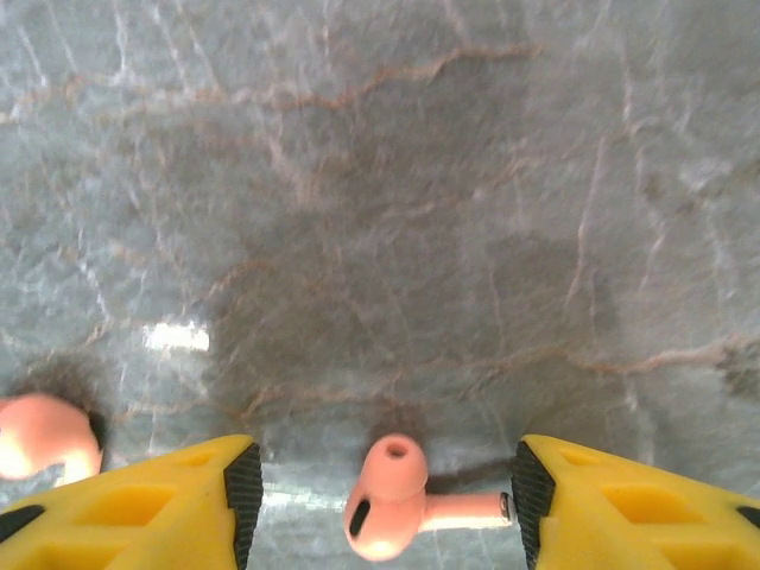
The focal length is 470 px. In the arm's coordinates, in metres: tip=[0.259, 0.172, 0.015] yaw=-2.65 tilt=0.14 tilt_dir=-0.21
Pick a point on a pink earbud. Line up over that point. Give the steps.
Pink earbud: at (385, 512)
Spot straight below the gripper: (386, 455)
Offset right in the image ~ 0.000 m
Offset up in the image ~ -0.004 m
Image right, in the arm's axes = (cos(yaw), sin(yaw)) = (cos(-2.65), sin(-2.65)) = (-0.882, -0.472)
Image up, in the arm's axes = (-sin(yaw), cos(yaw)) = (0.472, -0.882)
Move = offset right * image right + offset up * image up = 0.000 * (-0.882, -0.472) + (-0.004) * (0.472, -0.882) = (-0.002, 0.004) m
Goal = tip + move = (0.259, 0.172) + (-0.002, 0.004) = (0.257, 0.176) m
Length of the move = sqrt((-0.002)**2 + 0.004**2) = 0.004 m
Lined up before the move (within 0.02 m)? 0.004 < 0.02, so yes
